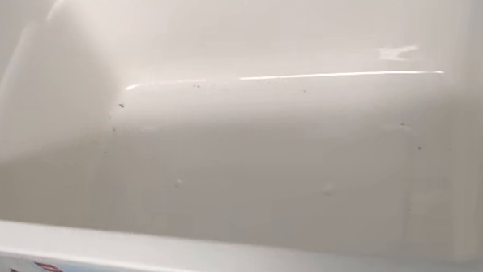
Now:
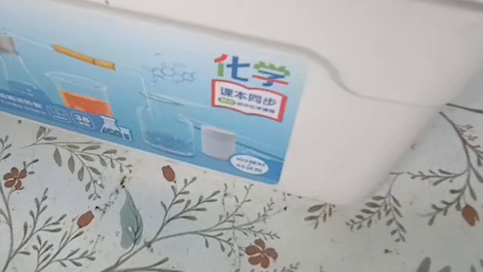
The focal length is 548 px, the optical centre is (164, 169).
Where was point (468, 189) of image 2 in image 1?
out of view
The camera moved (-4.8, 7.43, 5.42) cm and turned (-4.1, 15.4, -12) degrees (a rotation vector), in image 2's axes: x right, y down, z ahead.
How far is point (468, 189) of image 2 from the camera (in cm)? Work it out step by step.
Match in image 1: out of view, so can't triangulate
Depth by eye: about 28.1 cm
